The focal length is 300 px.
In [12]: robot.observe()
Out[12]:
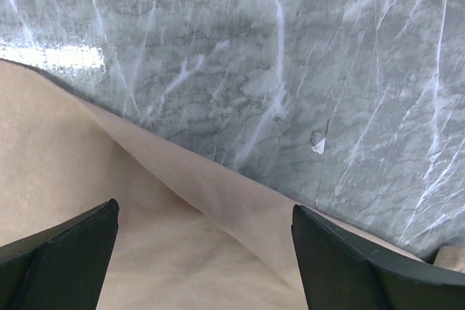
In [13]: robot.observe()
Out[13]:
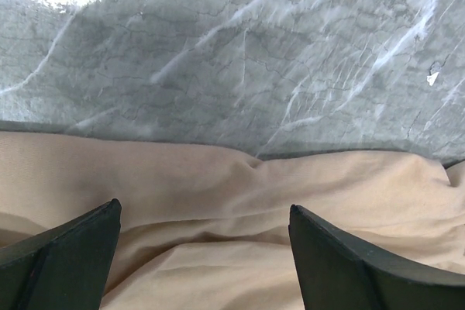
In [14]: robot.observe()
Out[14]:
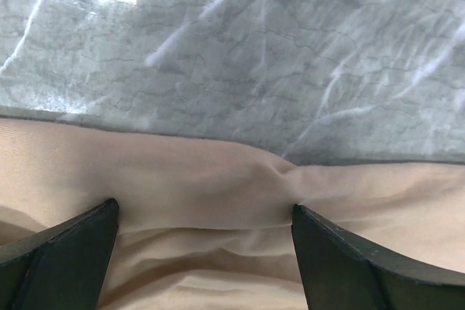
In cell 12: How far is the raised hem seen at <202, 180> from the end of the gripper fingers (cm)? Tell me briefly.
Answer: 3.3 cm away.
